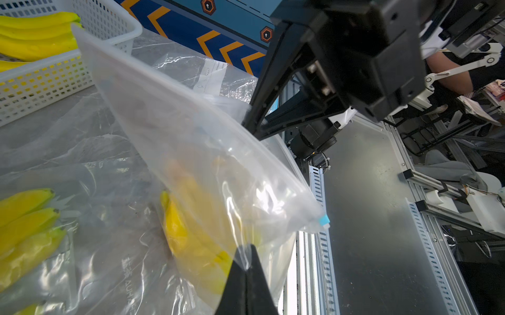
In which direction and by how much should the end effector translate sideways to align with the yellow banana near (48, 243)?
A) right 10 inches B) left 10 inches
B
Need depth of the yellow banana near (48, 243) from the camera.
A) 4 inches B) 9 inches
B
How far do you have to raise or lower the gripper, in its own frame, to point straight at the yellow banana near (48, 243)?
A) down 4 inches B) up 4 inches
A
